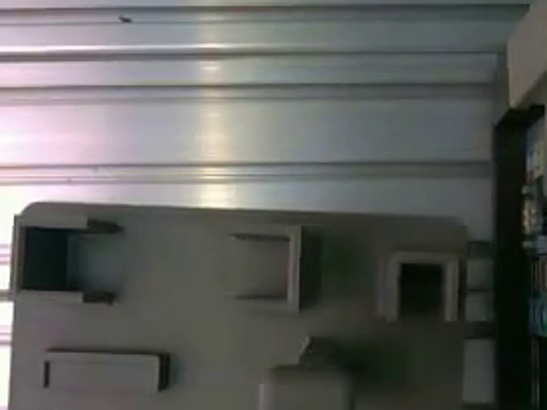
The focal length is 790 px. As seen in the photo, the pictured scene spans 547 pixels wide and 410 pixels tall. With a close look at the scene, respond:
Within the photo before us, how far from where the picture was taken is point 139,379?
0.370 m

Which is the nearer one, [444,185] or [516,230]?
[516,230]

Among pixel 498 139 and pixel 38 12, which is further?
pixel 38 12

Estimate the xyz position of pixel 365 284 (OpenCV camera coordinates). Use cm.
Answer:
(4.5, 3.8, 37.5)

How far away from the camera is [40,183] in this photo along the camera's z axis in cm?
40.2

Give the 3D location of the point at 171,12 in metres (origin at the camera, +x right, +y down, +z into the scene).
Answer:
(-0.050, -0.096, 0.403)

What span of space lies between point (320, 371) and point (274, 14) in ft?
0.706

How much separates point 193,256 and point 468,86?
0.159 m

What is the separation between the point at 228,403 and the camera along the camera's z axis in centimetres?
37.6

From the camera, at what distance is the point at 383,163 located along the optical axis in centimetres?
38.5

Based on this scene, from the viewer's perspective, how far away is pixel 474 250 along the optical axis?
0.376 meters

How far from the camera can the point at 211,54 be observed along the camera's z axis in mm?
399

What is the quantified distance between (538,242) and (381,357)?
0.306ft

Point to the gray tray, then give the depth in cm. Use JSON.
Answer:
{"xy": [187, 315], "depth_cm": 38.2}

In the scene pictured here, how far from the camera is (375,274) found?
37.5 centimetres

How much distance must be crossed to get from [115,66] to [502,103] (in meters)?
0.191

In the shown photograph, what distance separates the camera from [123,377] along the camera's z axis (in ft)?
1.216

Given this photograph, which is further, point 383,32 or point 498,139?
point 383,32
